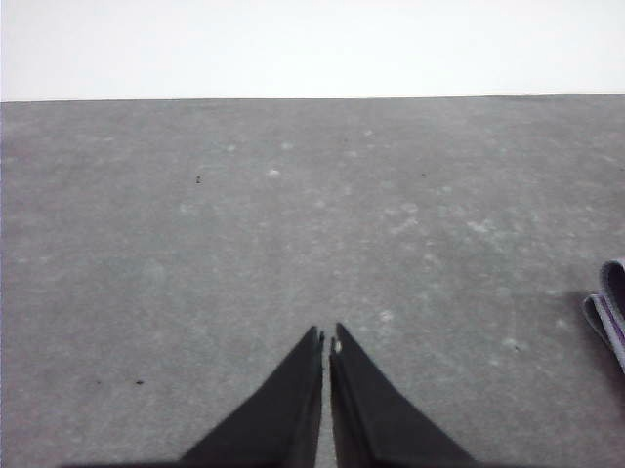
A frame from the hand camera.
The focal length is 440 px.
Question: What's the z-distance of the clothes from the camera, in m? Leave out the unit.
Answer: 0.274

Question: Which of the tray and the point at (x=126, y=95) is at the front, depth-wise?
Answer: tray not found

